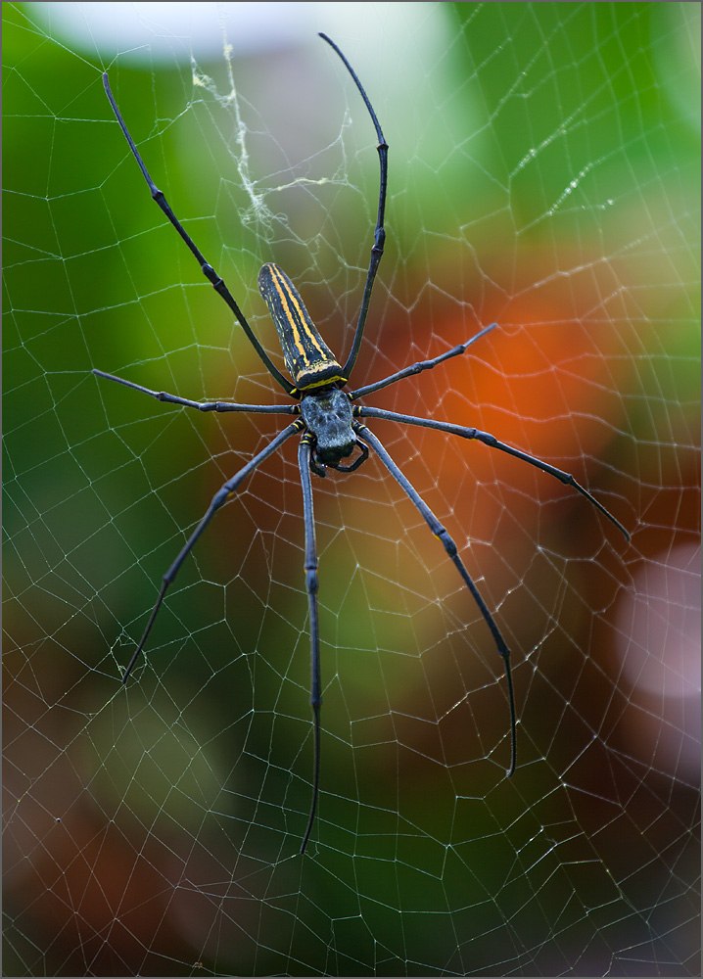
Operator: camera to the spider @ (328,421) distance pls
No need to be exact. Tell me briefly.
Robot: It's roughly 141 millimetres from the lens.
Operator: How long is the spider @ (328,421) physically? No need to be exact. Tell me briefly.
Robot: About 150 millimetres.
